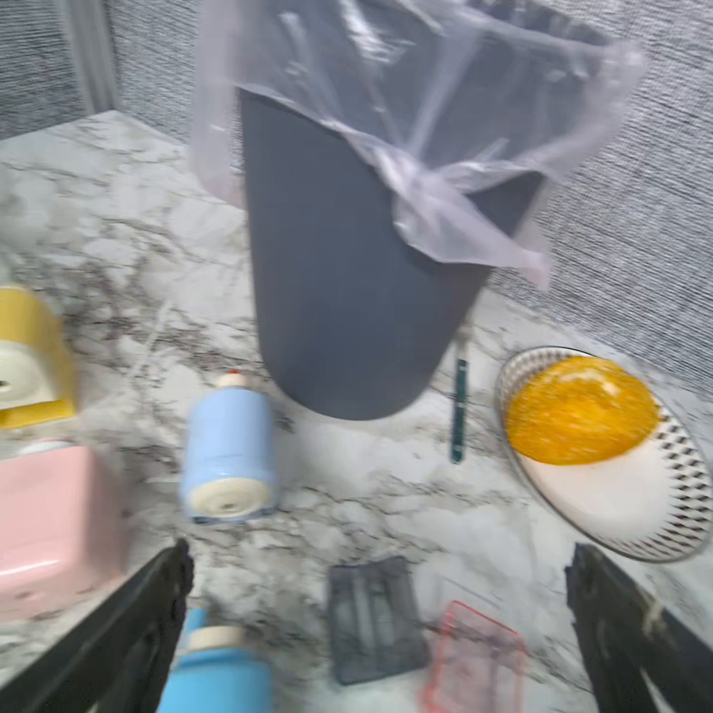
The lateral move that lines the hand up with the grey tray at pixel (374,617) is 0.6 centimetres to the left.
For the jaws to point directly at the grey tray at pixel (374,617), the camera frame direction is down.
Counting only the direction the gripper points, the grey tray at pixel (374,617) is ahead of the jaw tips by 10.5 centimetres.
